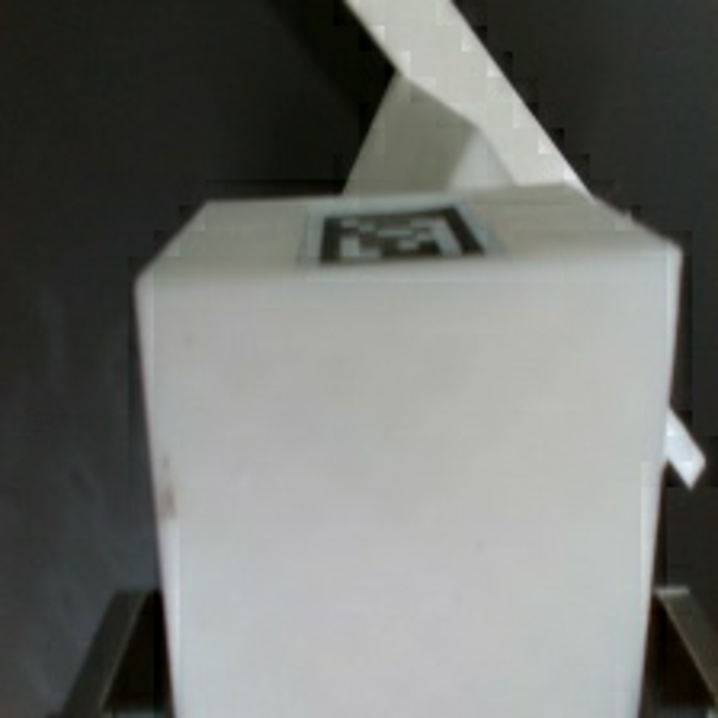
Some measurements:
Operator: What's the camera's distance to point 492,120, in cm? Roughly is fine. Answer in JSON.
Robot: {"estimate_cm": 18}
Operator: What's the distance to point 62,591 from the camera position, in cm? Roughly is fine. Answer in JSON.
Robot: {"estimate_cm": 25}
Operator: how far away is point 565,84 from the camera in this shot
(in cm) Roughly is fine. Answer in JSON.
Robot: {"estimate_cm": 21}
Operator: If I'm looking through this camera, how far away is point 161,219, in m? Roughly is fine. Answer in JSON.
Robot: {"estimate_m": 0.22}
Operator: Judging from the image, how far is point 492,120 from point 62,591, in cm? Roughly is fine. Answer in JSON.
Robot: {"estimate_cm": 23}
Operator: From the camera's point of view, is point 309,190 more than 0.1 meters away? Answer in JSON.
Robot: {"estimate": true}
